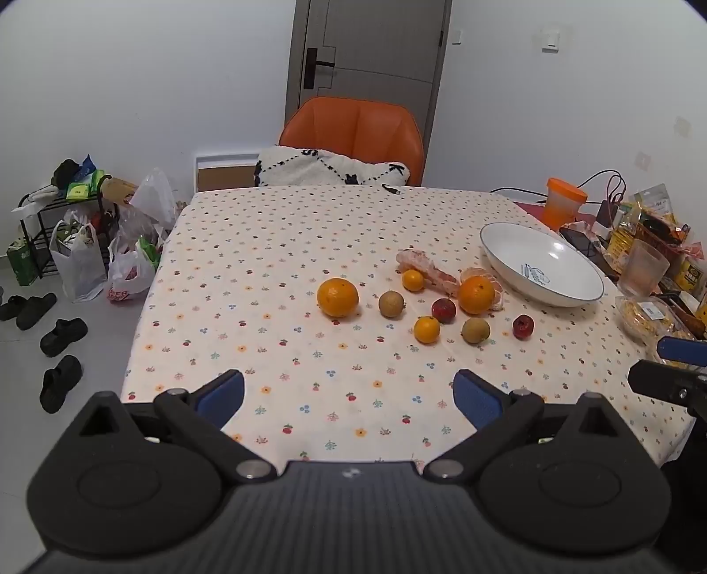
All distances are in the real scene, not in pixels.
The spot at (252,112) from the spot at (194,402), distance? The segment joining the spot at (252,112) and the spot at (194,402) has a length of 177.3cm.
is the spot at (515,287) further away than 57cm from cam No.
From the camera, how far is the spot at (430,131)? From where the picture was taken, the spot at (430,131) is about 180.9cm away.
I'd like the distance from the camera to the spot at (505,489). The camera sees the spot at (505,489) at a depth of 4.9cm.
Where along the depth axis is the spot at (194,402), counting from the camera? Looking through the camera, the spot at (194,402) is about 9.5cm away.
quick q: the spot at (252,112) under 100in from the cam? Yes.
